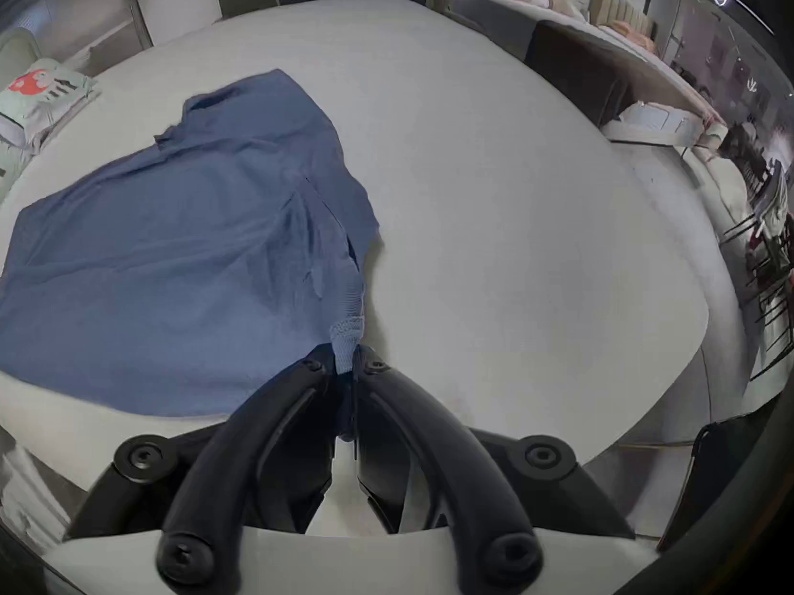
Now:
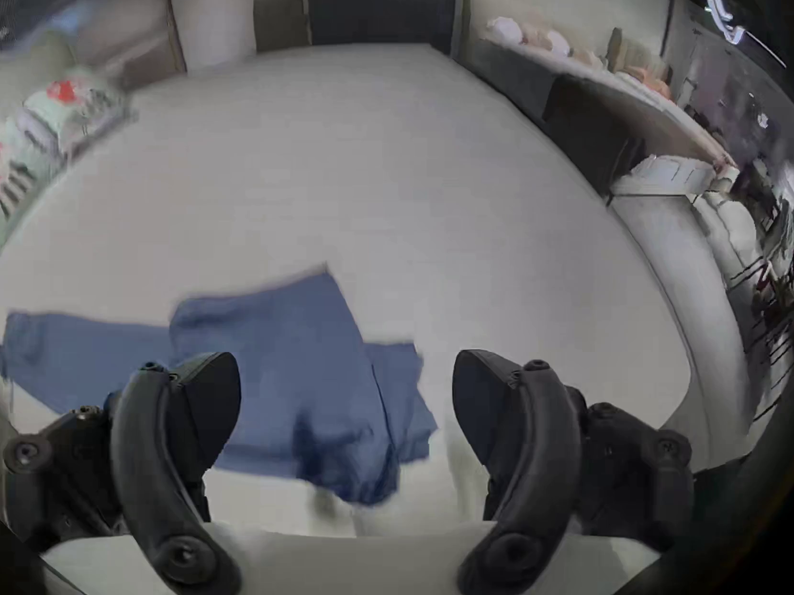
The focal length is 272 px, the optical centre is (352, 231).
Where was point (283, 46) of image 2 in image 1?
[249, 9]
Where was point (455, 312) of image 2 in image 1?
[447, 232]
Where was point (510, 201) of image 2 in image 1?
[498, 119]
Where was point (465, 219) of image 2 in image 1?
[449, 136]
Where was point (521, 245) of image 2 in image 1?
[516, 161]
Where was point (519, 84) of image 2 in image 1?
[498, 32]
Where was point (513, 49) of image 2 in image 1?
out of view
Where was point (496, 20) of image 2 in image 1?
out of view
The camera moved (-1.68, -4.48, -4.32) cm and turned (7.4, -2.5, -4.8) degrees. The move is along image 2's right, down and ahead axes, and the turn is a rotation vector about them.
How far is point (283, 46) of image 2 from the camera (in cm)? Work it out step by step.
Same point in image 1: (249, 9)
Lens distortion: too large to triangulate
Estimated depth: about 159.8 cm
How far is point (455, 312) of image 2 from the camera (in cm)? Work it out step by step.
Same point in image 1: (447, 232)
Lens distortion: too large to triangulate
Estimated depth: about 24.8 cm
